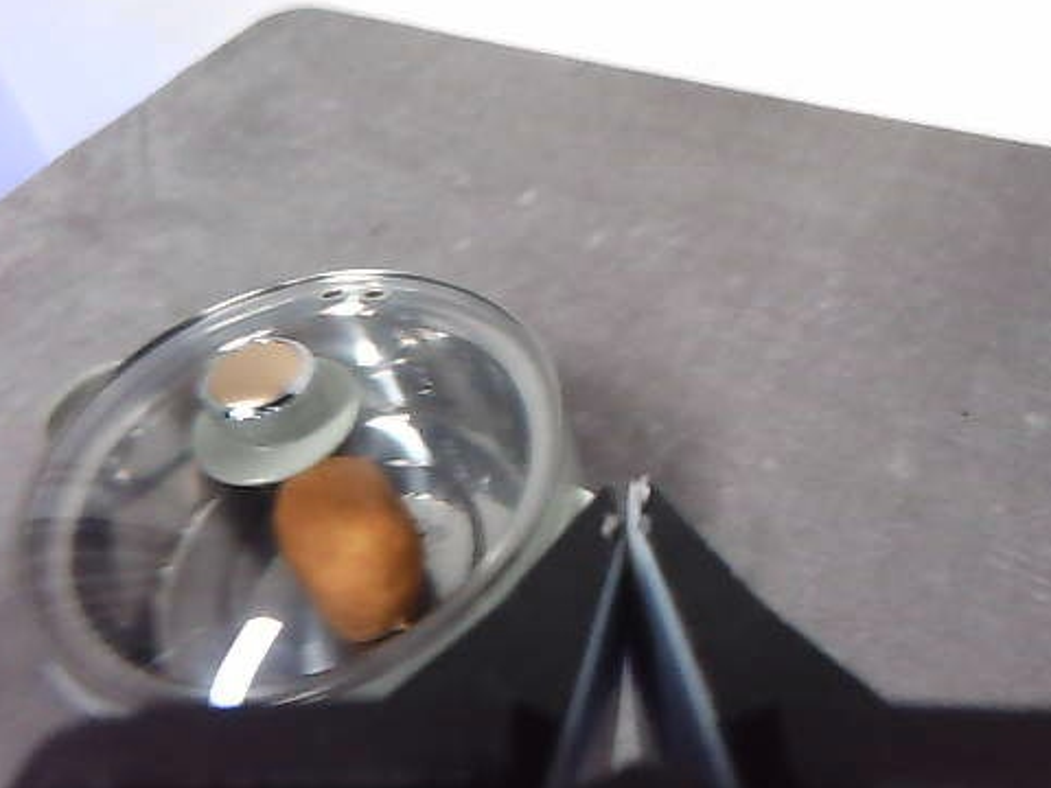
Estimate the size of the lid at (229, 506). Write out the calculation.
Physical size ~ 23.5 cm
Edge pixels: (27, 557), (560, 424)
Size in the image = sqrt((560 - 27)**2 + (557 - 424)**2) = 549 px
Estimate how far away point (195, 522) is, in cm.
50.5
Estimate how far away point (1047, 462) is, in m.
0.57
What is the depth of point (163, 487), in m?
0.49
